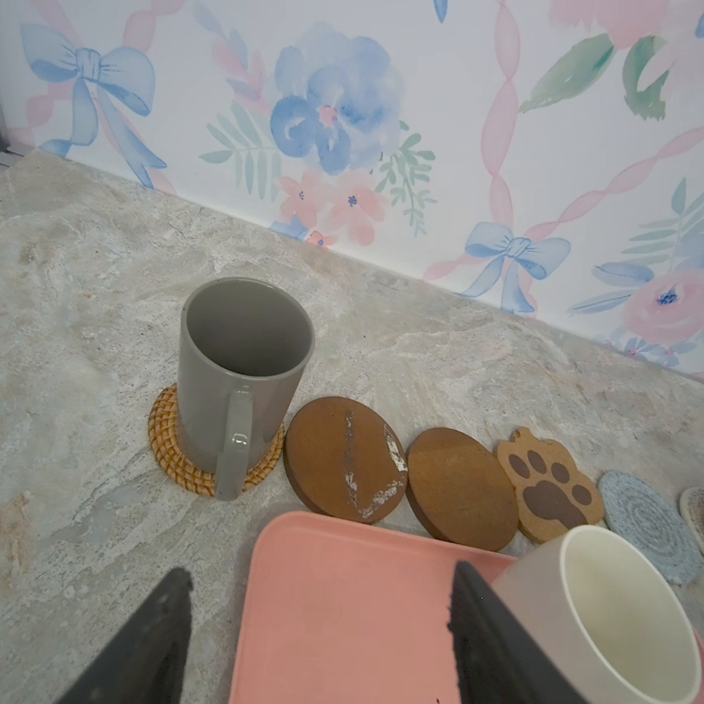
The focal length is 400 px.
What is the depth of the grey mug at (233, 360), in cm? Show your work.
Real span: about 12.8 cm
Opposite edges: (192, 461), (266, 283)
Span in the image = sqrt((266 - 192)^2 + (461 - 283)^2) = 193 px
Distance from the camera = focal length * real span / span in the image = 400 * 12.8 / 193 = 26.5 cm
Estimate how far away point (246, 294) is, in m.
0.268
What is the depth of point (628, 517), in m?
0.397
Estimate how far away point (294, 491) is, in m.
0.312
